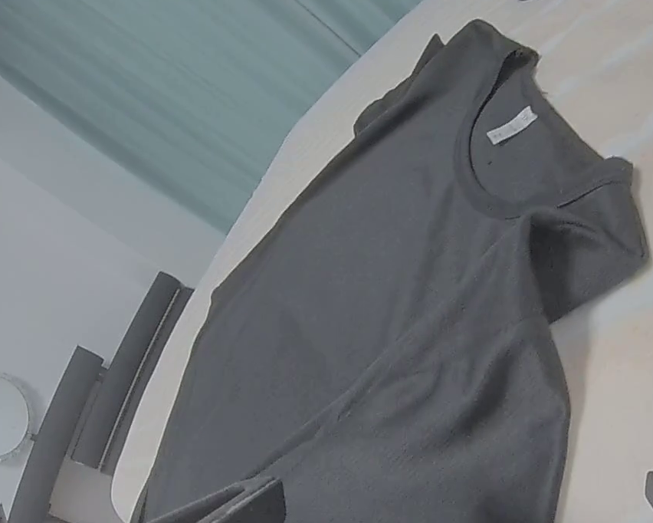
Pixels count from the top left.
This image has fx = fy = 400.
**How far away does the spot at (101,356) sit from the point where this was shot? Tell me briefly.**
The distance between the lens and the spot at (101,356) is 86.0 inches.

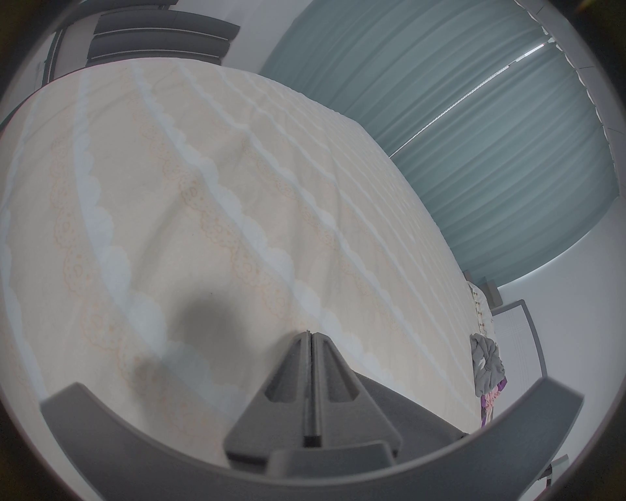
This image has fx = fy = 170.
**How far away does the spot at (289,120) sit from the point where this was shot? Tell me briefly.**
The distance between the lens and the spot at (289,120) is 9.7 inches.

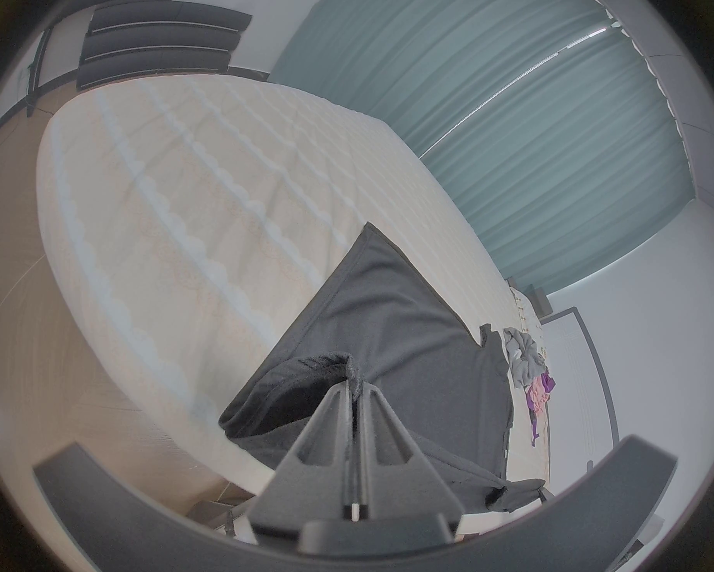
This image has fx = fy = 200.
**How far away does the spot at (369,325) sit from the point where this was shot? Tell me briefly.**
The distance between the lens and the spot at (369,325) is 8.7 inches.

